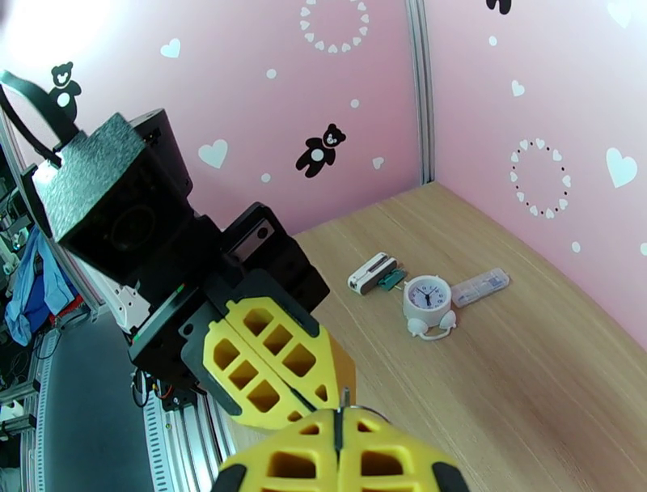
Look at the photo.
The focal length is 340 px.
Input: Identify whichever of the spot at (320,48) and the small alarm clock located at (426,297) lies farther from the camera.
Output: spot at (320,48)
Input: Between the spot at (320,48) and the small alarm clock located at (426,297), what's the distance (centimetres)? Leave out the unit.
Output: 60.2
Input: quick check: the spot at (504,348) or the spot at (50,289) closer to cam?
Output: spot at (504,348)
Input: Tell me: the spot at (245,179) or the spot at (482,391), which is nearer the camera?
Output: spot at (482,391)
Input: What's the distance from my viewpoint to the spot at (426,212) (centimetres)? Leave out the unit.
Output: 82.6
